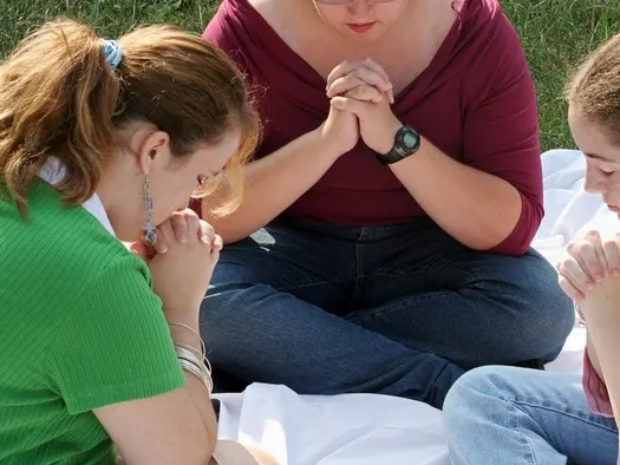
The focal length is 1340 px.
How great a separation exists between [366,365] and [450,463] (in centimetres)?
41

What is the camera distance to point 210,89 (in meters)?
2.21

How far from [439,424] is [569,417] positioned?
43cm

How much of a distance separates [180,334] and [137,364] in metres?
0.26

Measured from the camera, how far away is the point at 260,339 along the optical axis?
10.4 ft

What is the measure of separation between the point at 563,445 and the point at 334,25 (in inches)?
42.4

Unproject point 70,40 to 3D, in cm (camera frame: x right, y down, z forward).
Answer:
(-37, -30, 211)

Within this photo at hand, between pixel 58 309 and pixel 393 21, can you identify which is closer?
pixel 58 309

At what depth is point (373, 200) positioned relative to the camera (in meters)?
3.28

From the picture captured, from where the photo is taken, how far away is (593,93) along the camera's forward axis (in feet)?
7.27

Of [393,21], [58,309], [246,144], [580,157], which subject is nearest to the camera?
[58,309]

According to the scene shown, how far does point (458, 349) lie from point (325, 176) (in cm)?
53

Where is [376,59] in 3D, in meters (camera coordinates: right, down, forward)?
(0.16, -0.42, 3.22)

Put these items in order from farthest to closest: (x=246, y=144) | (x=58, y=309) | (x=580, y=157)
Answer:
(x=580, y=157) → (x=246, y=144) → (x=58, y=309)

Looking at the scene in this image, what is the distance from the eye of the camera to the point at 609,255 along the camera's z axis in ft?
7.62

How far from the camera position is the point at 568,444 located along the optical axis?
2604mm

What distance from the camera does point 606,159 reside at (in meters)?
2.24

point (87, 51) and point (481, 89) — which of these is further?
point (481, 89)

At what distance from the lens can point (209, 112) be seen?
2.21 metres

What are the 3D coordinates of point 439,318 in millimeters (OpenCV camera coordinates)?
(314, 207, 3228)

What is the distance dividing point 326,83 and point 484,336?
0.72 meters

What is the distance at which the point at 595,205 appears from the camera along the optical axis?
4038 mm
